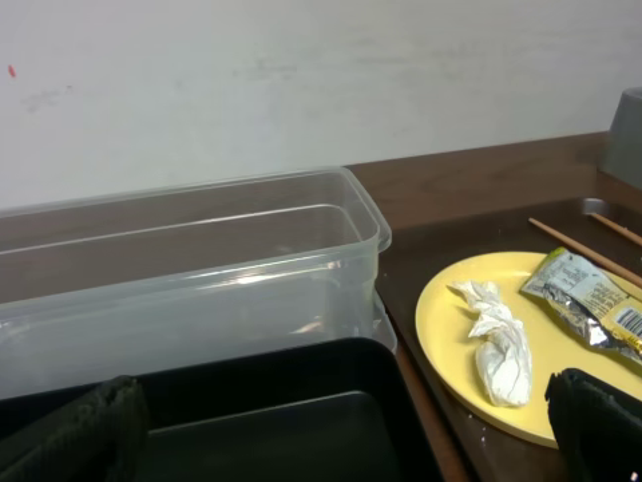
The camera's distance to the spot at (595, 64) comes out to 61.8 centimeters.
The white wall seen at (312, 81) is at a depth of 55.5 centimeters.
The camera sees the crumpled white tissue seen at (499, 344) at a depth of 27.9 centimeters.
